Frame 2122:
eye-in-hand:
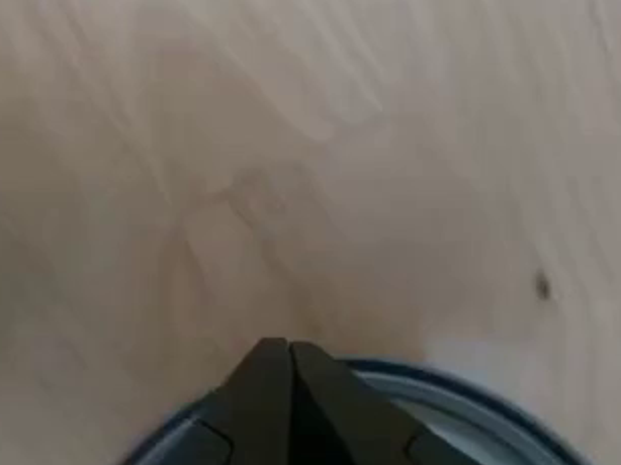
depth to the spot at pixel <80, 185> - 118 mm
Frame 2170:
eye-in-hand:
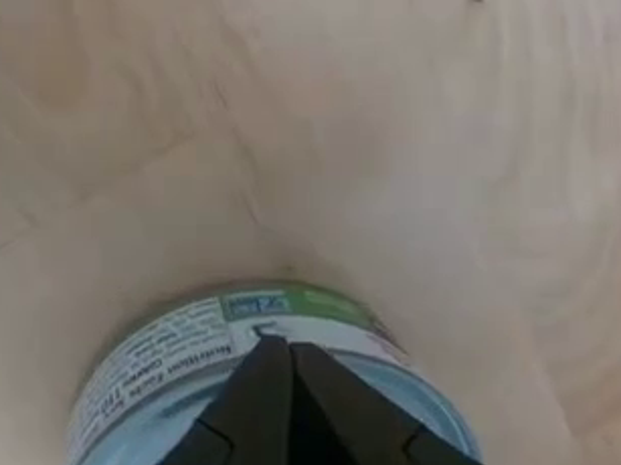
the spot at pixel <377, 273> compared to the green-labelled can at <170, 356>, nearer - The green-labelled can at <170, 356>
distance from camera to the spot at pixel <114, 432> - 112 mm
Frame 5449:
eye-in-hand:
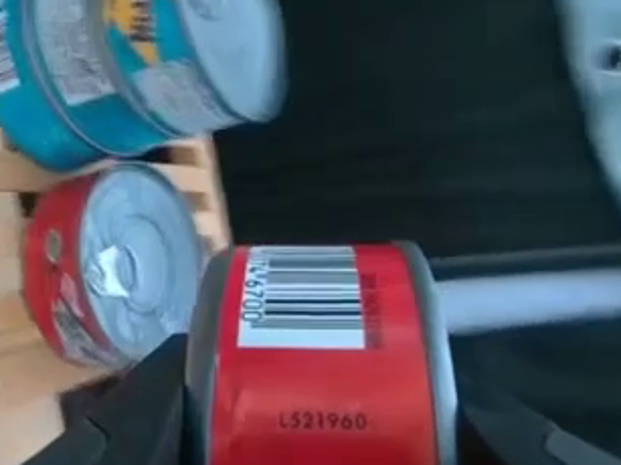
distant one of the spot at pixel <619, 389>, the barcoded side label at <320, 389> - The spot at pixel <619, 389>
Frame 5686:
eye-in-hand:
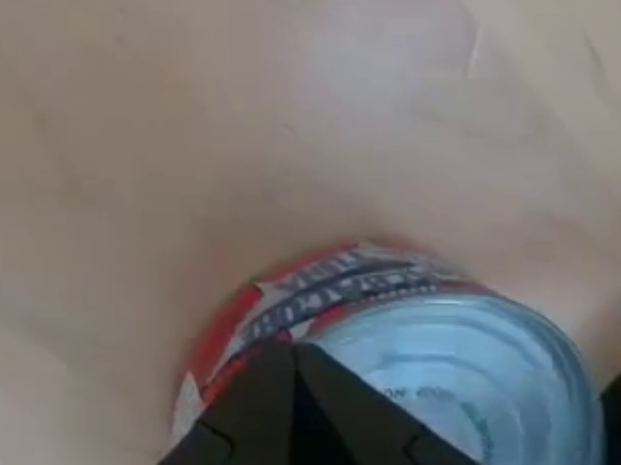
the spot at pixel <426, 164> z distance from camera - 142 mm
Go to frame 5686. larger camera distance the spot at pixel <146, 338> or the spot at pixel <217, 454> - The spot at pixel <146, 338>
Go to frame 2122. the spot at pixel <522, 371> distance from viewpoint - 141 mm
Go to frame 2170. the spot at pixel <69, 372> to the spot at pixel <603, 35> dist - 129 mm
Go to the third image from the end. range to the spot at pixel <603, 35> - 138 mm
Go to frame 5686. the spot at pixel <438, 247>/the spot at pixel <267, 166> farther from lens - The spot at pixel <438, 247>
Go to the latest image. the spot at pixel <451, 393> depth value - 127 mm
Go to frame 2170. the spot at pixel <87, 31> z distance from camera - 111 mm
